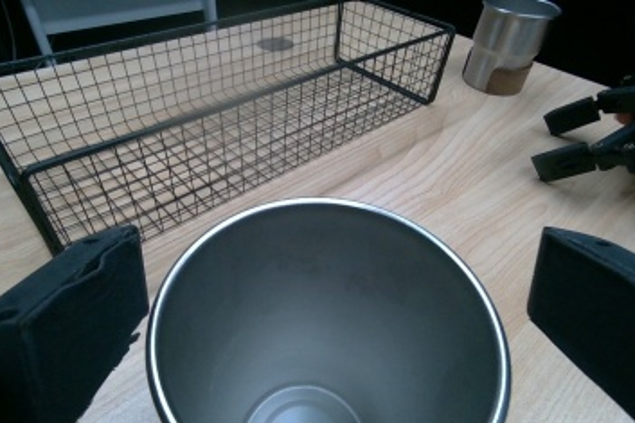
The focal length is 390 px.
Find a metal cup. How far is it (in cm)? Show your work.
Location: (515, 20)
Edges: (476, 34), (537, 53)
Span in pixels = sqrt((537 - 476)^2 + (53 - 34)^2) = 64 px
True span: about 6.6 cm
Depth = focal length * true span / span in pixels = 390 * 6.6 / 64 = 40.2 cm
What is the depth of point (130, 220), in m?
0.269
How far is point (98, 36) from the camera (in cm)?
192.4
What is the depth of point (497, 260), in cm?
26.1
